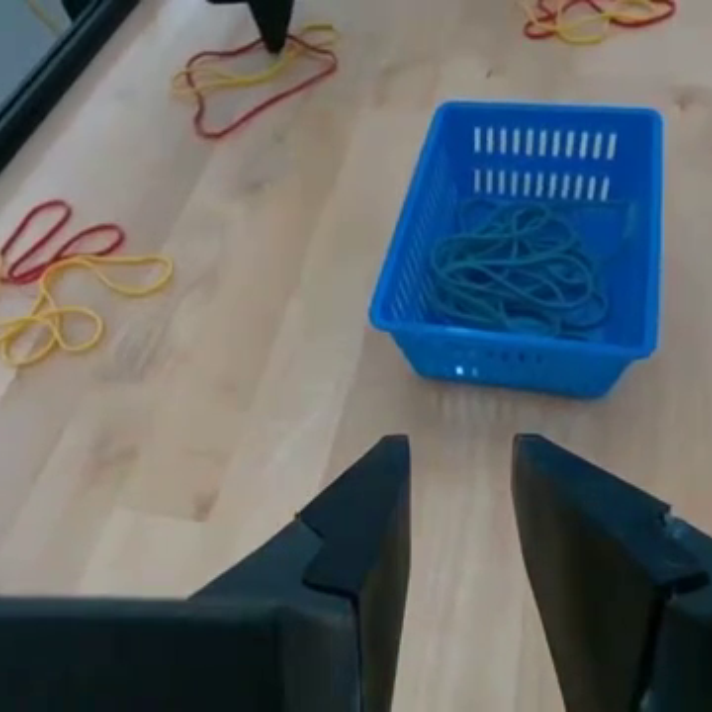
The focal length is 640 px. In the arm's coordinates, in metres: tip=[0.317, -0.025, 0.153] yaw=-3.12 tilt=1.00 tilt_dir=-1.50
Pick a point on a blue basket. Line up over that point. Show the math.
Blue basket: pixel (564, 157)
Going straight down, the gripper lands at: (470, 674)
Offset right in the image ≈ 0.067 m
Offset up in the image ≈ 0.242 m
Image right, in the arm's axes = (cos(yaw), sin(yaw)) = (cos(-3.12), sin(-3.12)) = (-1.000, -0.022)
Image up, in the arm's axes = (-sin(yaw), cos(yaw)) = (0.022, -1.000)
Move = offset right · image right + offset up · image up = 0.067 · (-1.000, -0.022) + 0.242 · (0.022, -1.000) = (-0.062, -0.243) m
New position = tip + move = (0.317, -0.025) + (-0.062, -0.243) = (0.255, -0.268) m
Length of the move = √((-0.062)² + (-0.243)²) = 0.251 m
Lined up already (within 0.02 m)? 0.251 ≥ 0.02, so no
